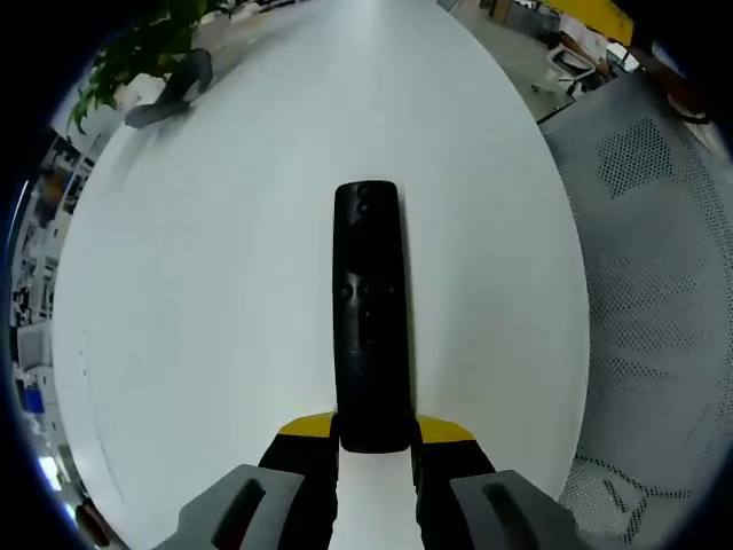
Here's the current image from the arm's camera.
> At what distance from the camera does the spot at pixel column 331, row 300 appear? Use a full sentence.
Along the camera's viewing axis, the spot at pixel column 331, row 300 is 13.5 cm out.
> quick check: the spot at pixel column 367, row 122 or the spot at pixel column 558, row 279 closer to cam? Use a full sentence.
Between the spot at pixel column 367, row 122 and the spot at pixel column 558, row 279, the one closer to the camera is the spot at pixel column 558, row 279.
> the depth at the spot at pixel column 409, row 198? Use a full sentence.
The range from the camera to the spot at pixel column 409, row 198 is 14.4 cm.
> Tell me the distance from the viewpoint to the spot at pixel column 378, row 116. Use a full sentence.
In this image, the depth of the spot at pixel column 378, row 116 is roughly 15.9 cm.
